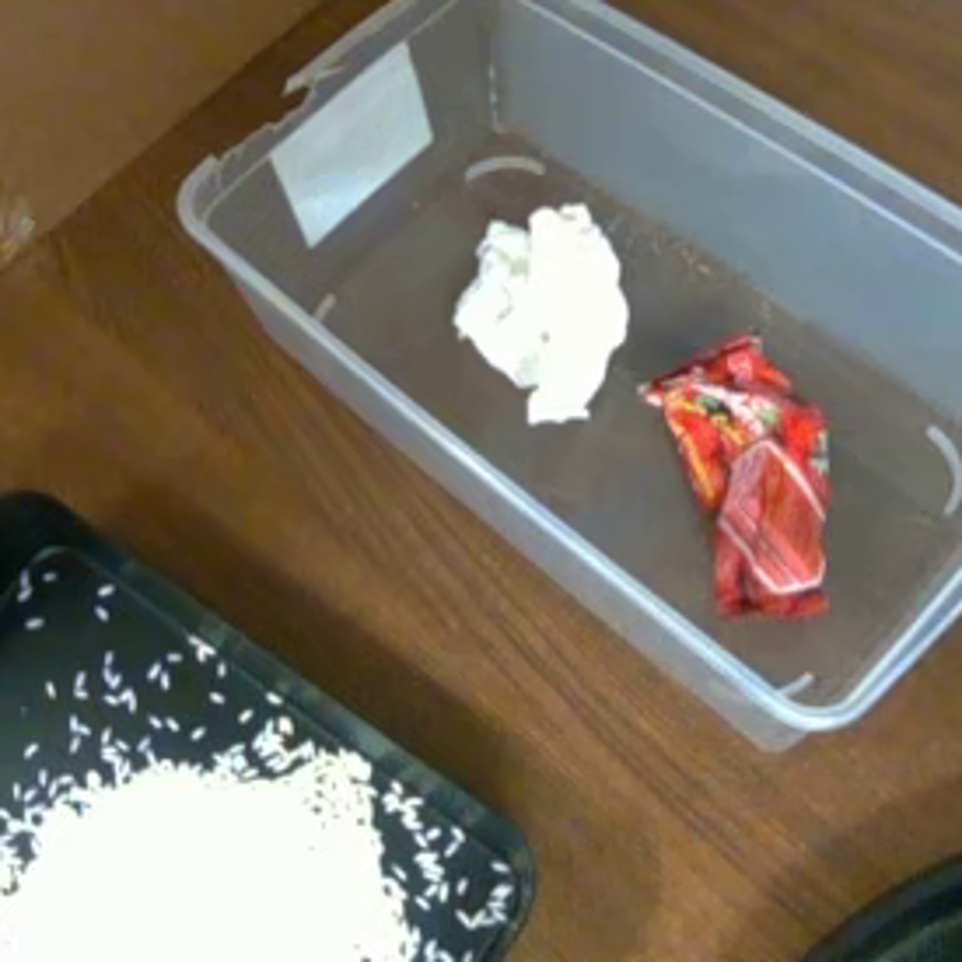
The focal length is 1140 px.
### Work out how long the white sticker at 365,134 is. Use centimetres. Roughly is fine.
8

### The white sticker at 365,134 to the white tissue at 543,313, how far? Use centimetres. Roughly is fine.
12

